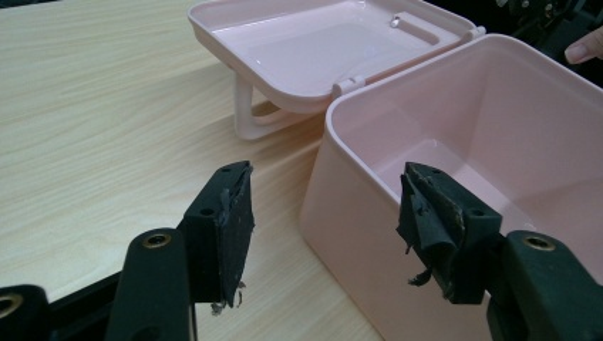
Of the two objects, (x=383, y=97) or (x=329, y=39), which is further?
(x=329, y=39)

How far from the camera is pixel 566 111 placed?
24.8cm

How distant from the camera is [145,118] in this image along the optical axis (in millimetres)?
306

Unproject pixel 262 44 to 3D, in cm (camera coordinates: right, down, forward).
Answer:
(-3.3, -10.8, 26.5)

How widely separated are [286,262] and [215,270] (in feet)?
0.583

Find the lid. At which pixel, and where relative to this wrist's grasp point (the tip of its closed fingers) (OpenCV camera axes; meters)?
(320, 43), offset (0.008, -0.124, 0.167)

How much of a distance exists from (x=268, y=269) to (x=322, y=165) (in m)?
0.105

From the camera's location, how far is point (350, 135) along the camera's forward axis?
0.719 ft

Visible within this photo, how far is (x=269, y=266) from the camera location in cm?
24.0

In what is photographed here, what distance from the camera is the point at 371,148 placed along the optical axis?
0.269m

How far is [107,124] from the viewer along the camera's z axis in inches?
11.59

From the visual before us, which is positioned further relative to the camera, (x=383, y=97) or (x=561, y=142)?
(x=561, y=142)

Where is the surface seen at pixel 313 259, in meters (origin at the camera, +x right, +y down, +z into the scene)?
(0.010, 0.072, 0.249)

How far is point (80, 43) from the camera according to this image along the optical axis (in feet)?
1.165

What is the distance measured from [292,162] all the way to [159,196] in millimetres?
122

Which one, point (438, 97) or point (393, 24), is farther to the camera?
point (393, 24)

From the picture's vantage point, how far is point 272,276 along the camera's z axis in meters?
0.236

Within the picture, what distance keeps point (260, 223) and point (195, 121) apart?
13.2 centimetres
